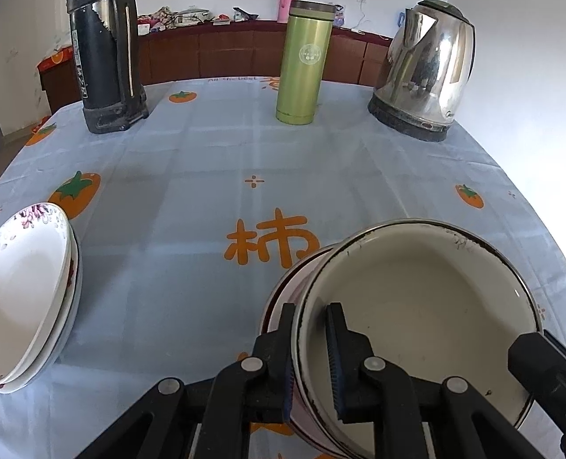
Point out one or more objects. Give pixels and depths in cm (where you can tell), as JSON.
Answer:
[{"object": "green bottle", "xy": [305, 63], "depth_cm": 31.2}, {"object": "enamel bowl", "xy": [420, 312], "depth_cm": 12.1}, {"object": "stacked flowery plates", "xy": [19, 294]}, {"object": "red-rimmed bowl", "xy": [282, 291]}, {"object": "tablecloth", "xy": [199, 184], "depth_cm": 28.0}]

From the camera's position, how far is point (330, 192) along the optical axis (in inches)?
11.20

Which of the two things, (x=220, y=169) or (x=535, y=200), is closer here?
(x=220, y=169)

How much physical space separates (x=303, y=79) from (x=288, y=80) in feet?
0.072

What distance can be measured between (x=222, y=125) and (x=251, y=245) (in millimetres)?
223

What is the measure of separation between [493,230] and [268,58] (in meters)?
1.969

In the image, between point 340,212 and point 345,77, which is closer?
point 340,212

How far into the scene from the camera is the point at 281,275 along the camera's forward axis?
0.703ft

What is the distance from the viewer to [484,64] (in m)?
1.325

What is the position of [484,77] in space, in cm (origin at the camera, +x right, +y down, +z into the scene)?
(145.3, -116.7, 136.5)

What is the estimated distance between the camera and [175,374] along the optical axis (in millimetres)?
156

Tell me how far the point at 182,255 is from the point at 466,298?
209mm

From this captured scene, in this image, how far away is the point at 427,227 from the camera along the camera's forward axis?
11.5cm

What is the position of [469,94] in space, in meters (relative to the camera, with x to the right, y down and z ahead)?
(1.432, -1.100, 1.567)

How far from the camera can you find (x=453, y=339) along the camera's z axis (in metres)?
0.116

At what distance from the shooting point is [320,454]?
126 millimetres

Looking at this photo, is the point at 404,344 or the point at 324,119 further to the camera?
the point at 324,119

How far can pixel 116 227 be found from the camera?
0.234 meters
